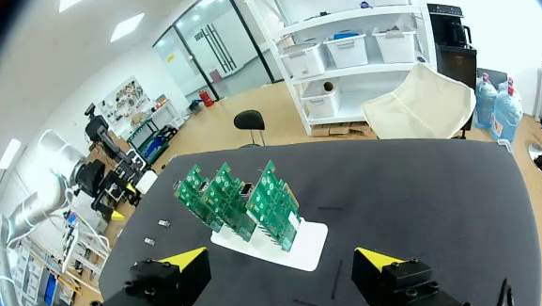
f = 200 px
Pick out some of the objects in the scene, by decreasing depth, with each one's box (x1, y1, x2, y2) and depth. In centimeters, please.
- white storage bin: [301, 80, 340, 118], 150.6 cm
- black chair: [234, 110, 265, 148], 123.7 cm
- white storage bin: [281, 42, 326, 78], 121.3 cm
- white storage bin: [324, 34, 368, 68], 108.5 cm
- white metal shelf: [291, 55, 416, 85], 107.7 cm
- white storage bin: [372, 27, 416, 63], 90.9 cm
- beige cloth: [362, 63, 475, 139], 80.3 cm
- white plastic stand: [210, 218, 328, 271], 29.2 cm
- green circuit board: [175, 166, 224, 233], 28.9 cm
- green circuit board: [202, 163, 256, 241], 26.2 cm
- green circuit board: [246, 161, 301, 251], 22.8 cm

